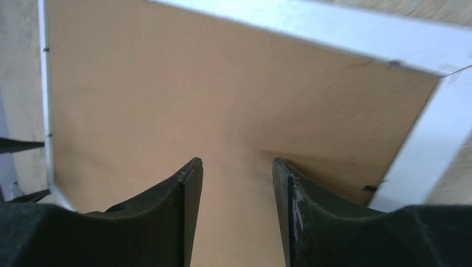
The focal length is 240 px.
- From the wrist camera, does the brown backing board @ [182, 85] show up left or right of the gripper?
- Hmm, left.
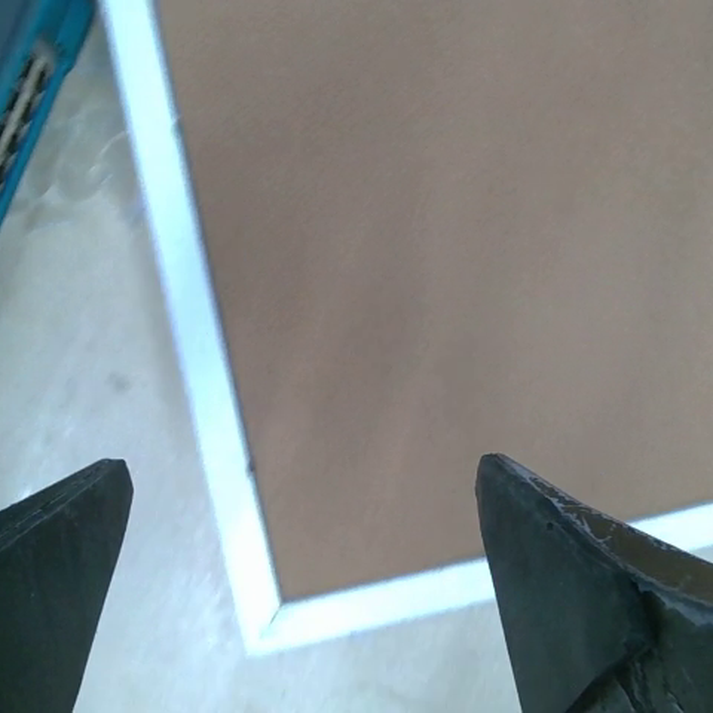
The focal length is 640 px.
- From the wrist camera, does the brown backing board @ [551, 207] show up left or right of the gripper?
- Hmm, right.
